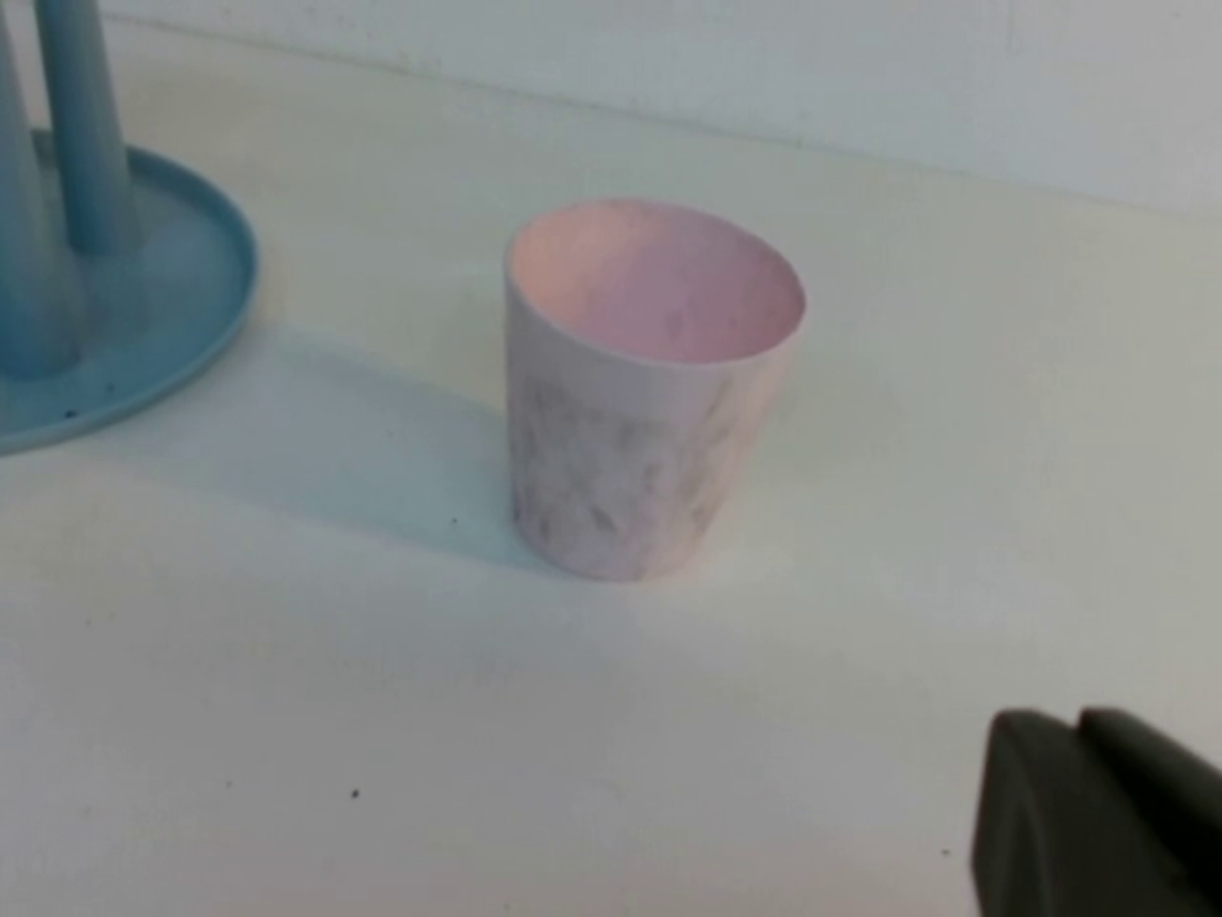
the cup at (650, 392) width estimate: 6.7 cm
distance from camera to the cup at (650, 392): 26.3 cm
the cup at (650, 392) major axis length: 10.4 cm
